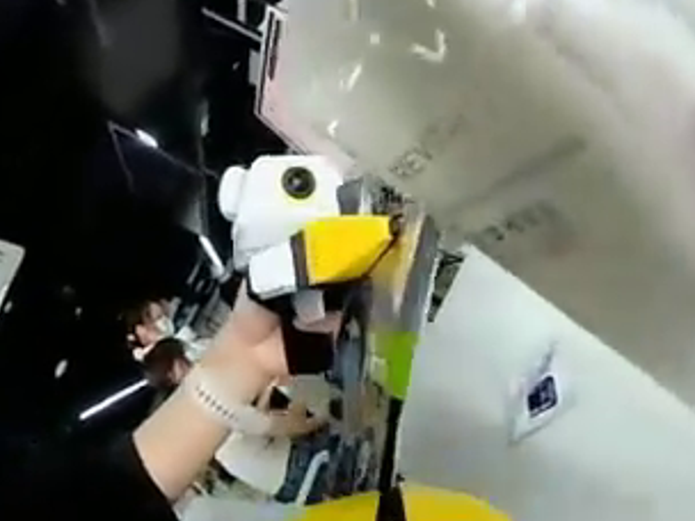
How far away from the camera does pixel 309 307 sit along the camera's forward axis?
26.3 centimetres

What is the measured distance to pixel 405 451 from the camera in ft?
1.346

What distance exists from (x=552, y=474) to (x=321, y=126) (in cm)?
21.9

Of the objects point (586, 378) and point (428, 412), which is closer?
point (586, 378)

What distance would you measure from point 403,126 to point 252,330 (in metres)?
0.247

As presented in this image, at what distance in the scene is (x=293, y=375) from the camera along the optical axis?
317 mm

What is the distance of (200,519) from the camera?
271 millimetres

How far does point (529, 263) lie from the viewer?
7.3 centimetres

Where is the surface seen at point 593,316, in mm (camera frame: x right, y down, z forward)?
(40, 9, 72)

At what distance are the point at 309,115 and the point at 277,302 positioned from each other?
0.674ft

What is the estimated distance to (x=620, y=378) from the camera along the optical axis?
0.684 ft

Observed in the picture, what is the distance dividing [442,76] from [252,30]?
0.775 meters

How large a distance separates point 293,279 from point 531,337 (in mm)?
188

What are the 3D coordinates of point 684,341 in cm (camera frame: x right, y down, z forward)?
(5.0, 1.2, 5.8)

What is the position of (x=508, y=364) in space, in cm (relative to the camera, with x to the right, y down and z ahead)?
(11.5, 7.5, 32.7)

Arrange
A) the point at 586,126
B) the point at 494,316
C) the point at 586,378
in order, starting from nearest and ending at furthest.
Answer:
the point at 586,126
the point at 586,378
the point at 494,316

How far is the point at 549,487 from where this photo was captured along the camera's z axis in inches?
8.35

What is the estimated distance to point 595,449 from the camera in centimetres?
19.8

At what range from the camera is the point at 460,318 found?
0.463 meters

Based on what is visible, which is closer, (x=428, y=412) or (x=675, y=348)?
(x=675, y=348)

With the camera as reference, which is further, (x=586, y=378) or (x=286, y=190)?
(x=286, y=190)

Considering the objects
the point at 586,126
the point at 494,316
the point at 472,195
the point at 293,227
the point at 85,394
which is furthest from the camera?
the point at 85,394

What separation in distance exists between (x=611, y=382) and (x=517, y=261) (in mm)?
185
